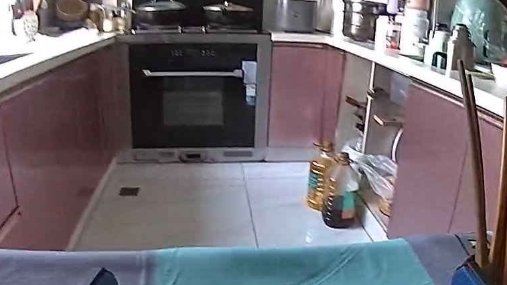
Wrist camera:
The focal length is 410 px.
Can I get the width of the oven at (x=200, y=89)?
0.77 metres
